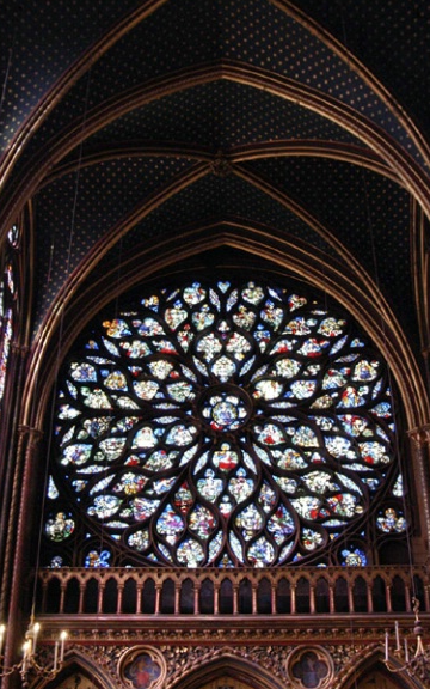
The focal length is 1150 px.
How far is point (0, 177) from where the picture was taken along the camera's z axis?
1700 cm

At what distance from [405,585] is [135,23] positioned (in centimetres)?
1015

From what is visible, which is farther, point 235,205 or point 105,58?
point 235,205

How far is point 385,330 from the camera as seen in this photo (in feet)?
70.5

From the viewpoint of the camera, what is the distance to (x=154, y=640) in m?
19.0

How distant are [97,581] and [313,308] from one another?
717 centimetres

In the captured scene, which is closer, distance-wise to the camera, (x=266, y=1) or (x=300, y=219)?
(x=266, y=1)

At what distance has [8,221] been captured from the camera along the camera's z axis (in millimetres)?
17147

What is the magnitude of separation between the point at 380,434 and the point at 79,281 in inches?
247

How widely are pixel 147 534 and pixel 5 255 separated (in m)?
5.54

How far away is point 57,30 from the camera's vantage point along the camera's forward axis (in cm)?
1745

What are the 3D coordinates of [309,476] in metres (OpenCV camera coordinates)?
(1.75, 2.43, 21.17)

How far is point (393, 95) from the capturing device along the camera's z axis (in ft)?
57.9

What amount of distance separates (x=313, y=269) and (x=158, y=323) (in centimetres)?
332

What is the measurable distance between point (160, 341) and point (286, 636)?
21.8 ft

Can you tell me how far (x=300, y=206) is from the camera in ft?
70.8

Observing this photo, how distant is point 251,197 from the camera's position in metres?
22.2

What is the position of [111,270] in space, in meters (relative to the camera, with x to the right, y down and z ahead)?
(-2.01, -1.43, 22.34)

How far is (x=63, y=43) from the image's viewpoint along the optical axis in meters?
17.6

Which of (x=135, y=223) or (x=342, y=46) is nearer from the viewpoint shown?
(x=342, y=46)

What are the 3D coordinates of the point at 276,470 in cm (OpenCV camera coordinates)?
(113, 231, 2114)
